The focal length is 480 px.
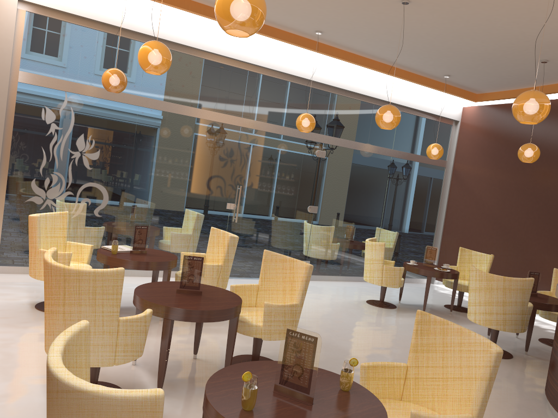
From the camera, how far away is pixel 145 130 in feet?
23.1

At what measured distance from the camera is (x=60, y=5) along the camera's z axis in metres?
6.24

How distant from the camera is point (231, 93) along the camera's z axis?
7643mm

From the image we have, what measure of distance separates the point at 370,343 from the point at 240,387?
11.6 feet

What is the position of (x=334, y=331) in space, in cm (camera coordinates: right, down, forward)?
(67, 148, 586)

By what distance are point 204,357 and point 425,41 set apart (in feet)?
17.5

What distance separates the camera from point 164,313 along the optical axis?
354cm

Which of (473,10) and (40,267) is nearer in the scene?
(40,267)

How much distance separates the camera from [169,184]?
732 cm

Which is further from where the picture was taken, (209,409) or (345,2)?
(345,2)

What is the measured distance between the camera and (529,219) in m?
8.61

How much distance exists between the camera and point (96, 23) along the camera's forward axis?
655cm

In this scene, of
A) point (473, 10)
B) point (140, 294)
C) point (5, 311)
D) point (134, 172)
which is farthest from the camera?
point (134, 172)

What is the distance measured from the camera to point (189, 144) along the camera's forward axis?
7399 millimetres

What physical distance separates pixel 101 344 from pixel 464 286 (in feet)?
20.8

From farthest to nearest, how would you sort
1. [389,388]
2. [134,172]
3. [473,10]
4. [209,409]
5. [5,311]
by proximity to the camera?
[134,172] → [473,10] → [5,311] → [389,388] → [209,409]

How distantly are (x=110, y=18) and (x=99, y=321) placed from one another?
4.95m

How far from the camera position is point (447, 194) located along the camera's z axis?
10234 millimetres

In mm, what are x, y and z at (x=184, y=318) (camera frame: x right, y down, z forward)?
(-690, 802, 3529)

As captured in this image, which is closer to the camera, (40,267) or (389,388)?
(389,388)

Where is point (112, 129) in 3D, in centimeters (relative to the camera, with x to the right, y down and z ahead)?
(-235, -113, 682)

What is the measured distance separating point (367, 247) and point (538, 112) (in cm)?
384

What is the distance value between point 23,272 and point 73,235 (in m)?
0.78
